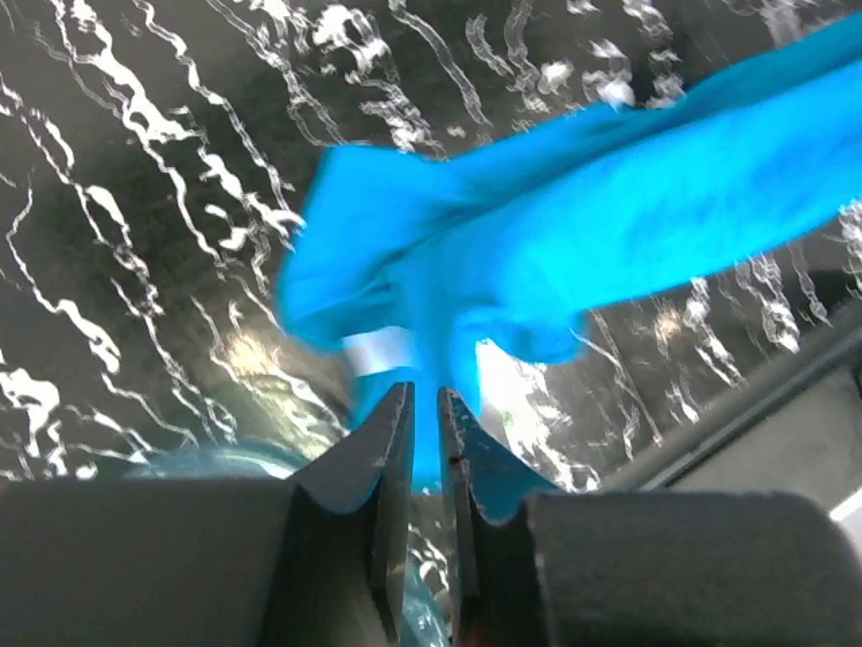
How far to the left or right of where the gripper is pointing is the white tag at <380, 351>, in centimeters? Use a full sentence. The off-center distance of the white tag at <380, 351> from the gripper centerline is 3.4cm to the left.
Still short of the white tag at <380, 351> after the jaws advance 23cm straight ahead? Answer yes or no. no
